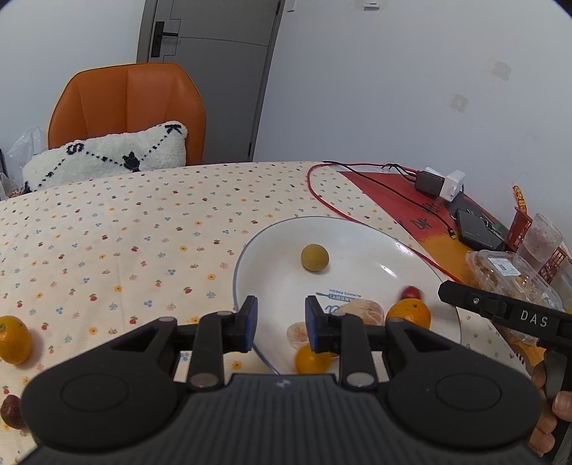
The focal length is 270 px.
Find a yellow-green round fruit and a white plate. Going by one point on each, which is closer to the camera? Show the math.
Yellow-green round fruit: pixel (315, 258), depth ≈ 25.2 cm
White plate: pixel (361, 247), depth ≈ 28.3 cm
Comparison: 25.2 < 28.3
Answer: yellow-green round fruit
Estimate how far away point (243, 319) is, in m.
0.110
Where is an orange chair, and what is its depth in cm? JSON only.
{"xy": [125, 104], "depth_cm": 61.6}
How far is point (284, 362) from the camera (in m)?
0.164
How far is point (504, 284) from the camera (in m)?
0.244
